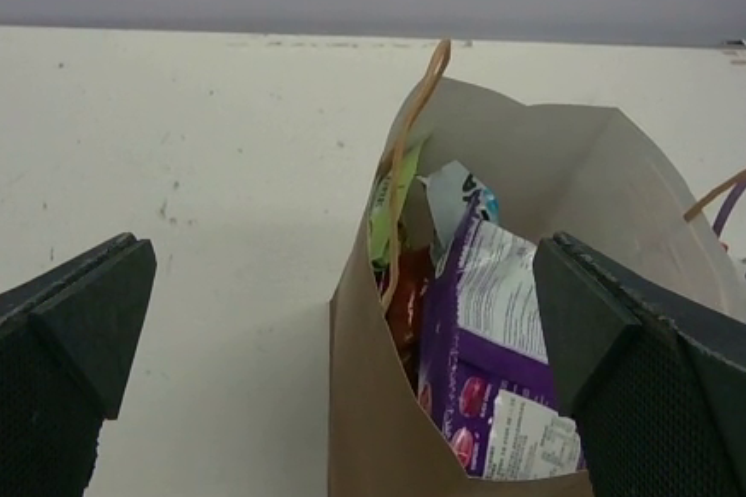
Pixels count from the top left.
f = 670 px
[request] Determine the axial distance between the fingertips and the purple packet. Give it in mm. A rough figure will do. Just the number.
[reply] 53
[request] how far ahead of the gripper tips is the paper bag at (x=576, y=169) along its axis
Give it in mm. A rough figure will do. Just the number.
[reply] 173
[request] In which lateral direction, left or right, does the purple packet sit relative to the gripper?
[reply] right
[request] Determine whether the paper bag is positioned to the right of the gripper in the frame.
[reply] yes
